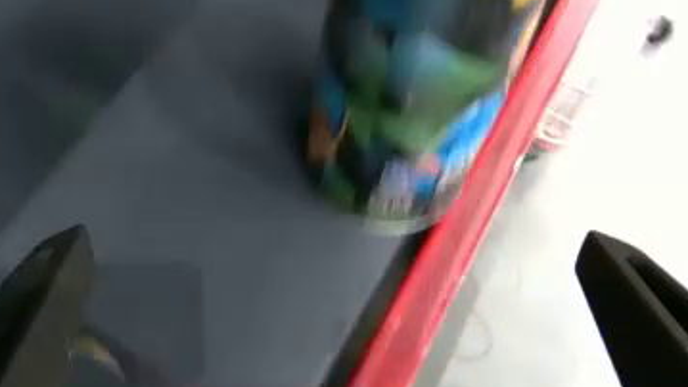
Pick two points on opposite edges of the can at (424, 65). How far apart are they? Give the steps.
Physical span ≈ 5.6 cm
Edges: (323, 45), (507, 83)
Span in pixels = √((507 - 323)² + (83 - 45)²) = 188 px
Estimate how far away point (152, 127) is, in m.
0.27
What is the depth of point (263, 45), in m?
0.29
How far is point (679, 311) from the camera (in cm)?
10.6
